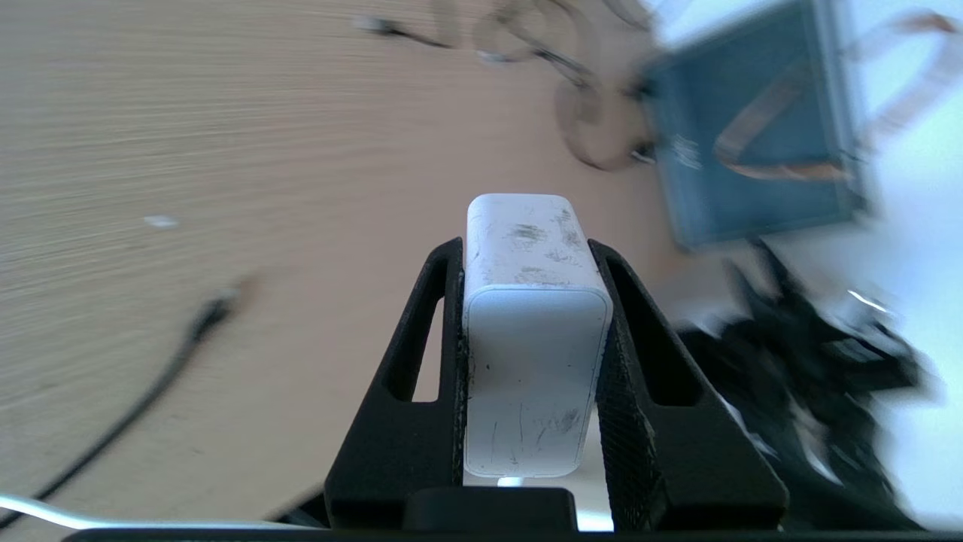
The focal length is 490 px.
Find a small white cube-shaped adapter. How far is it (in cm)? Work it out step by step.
Pixel: (536, 354)
Endpoints: (466, 336), (606, 336)
Size in the image = 606 − 466 = 140 px
Physical size ≈ 2.9 cm
Depth = focal length × physical size ÷ size in the image = 490 × 2.9 ÷ 140 = 10.2 cm
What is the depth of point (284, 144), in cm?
40.3
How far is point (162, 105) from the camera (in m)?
0.35
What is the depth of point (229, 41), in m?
0.38
